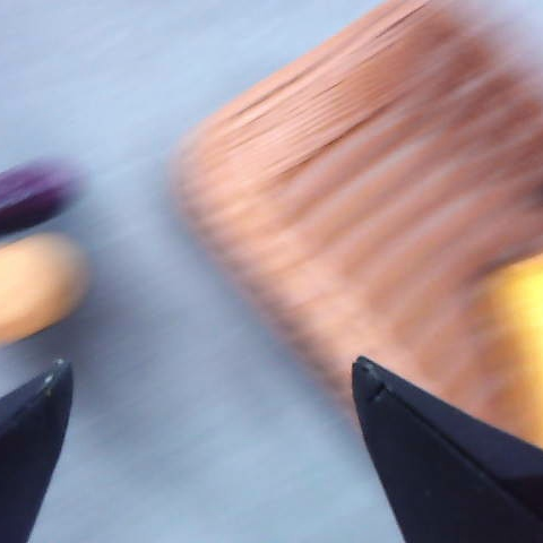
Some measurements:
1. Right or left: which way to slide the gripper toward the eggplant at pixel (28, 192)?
left
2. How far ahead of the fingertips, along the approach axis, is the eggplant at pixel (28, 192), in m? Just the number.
0.261
